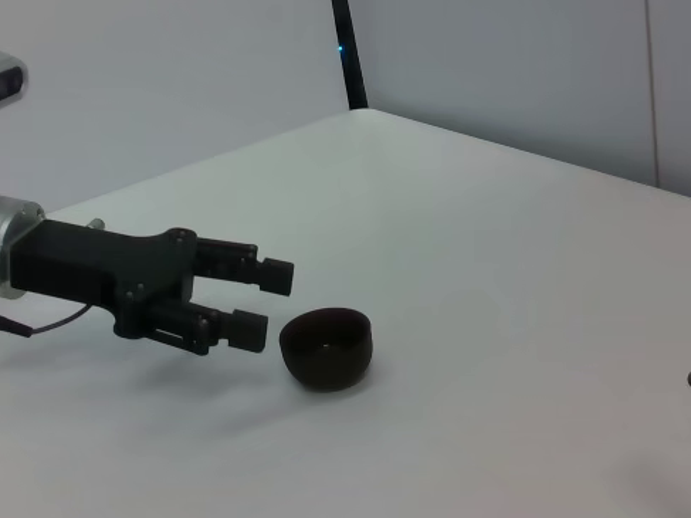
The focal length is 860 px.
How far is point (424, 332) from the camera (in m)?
0.513
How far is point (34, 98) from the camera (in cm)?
82.9
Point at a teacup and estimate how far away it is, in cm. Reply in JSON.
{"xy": [329, 346], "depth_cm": 49.6}
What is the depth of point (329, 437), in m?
0.439
